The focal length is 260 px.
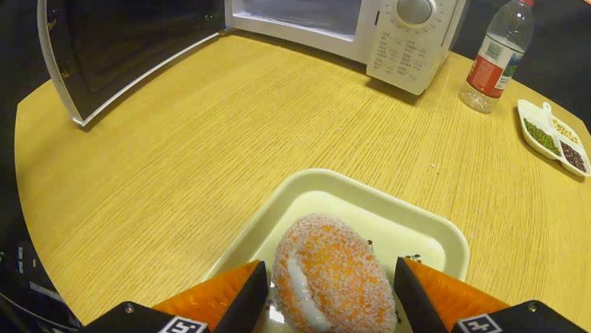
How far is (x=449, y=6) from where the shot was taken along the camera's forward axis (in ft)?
0.570

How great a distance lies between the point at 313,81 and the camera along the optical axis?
1.025 feet

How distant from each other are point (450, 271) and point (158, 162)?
269 mm

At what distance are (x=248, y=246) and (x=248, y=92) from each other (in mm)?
209

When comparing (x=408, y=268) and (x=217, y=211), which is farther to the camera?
(x=217, y=211)

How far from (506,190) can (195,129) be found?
339mm

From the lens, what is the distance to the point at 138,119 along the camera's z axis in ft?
0.856

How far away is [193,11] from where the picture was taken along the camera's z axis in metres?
0.330

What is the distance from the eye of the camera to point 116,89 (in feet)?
0.896

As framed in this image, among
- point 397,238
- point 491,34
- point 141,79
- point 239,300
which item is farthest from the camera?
point 141,79

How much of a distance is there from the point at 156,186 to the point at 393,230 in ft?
0.666

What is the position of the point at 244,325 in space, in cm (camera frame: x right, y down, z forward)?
(-2.7, 8.6, 9.9)

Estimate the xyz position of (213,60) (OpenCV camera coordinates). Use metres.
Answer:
(-0.131, -0.184, 0.351)

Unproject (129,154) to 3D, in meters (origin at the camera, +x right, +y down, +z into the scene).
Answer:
(-0.175, -0.012, 0.226)

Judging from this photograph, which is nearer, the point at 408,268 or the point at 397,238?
the point at 408,268

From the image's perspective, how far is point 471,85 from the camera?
287 mm

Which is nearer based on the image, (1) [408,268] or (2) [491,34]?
(1) [408,268]

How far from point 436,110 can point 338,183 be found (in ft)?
0.668

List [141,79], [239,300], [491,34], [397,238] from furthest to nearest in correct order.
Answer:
[141,79], [491,34], [397,238], [239,300]

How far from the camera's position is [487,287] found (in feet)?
0.454

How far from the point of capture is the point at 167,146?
234 mm

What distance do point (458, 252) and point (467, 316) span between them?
0.097 meters

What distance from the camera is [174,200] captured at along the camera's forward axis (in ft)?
0.640
